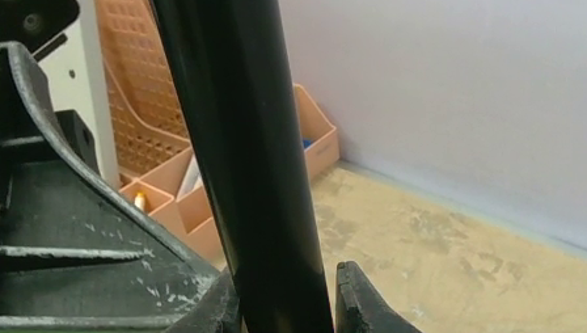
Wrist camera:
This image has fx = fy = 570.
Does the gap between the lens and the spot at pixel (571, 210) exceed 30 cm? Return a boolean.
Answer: true
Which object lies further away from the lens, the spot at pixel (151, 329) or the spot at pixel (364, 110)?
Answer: the spot at pixel (364, 110)
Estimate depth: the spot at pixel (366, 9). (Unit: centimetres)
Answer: 61.3 cm
